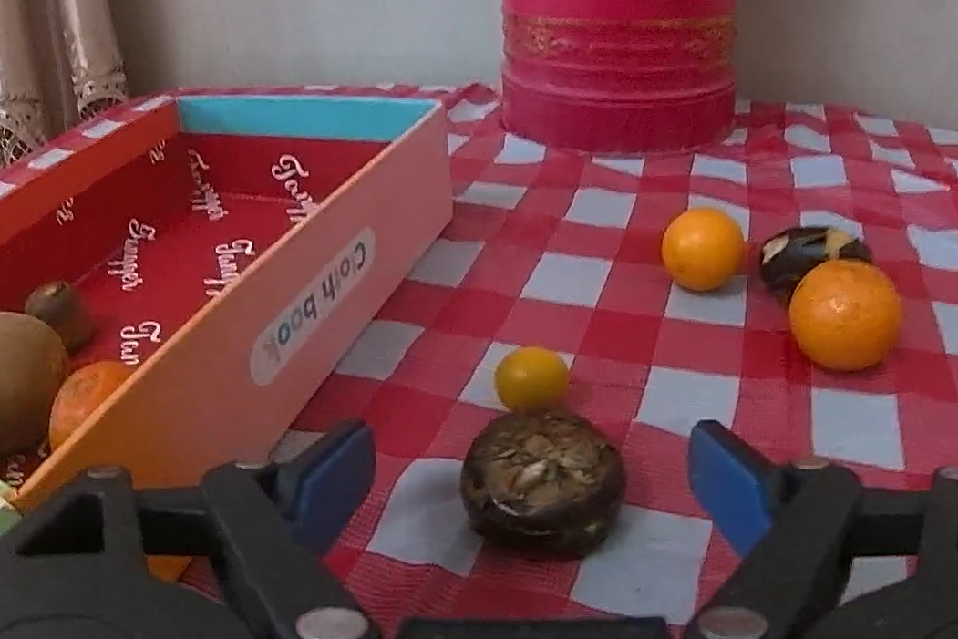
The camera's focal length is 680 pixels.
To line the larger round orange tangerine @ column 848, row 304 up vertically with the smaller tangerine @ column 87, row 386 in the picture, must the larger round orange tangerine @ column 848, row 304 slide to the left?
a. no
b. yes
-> b
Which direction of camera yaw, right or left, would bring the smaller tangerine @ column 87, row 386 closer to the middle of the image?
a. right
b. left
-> b
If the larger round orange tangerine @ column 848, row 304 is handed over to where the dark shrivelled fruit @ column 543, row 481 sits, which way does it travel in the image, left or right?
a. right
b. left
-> b
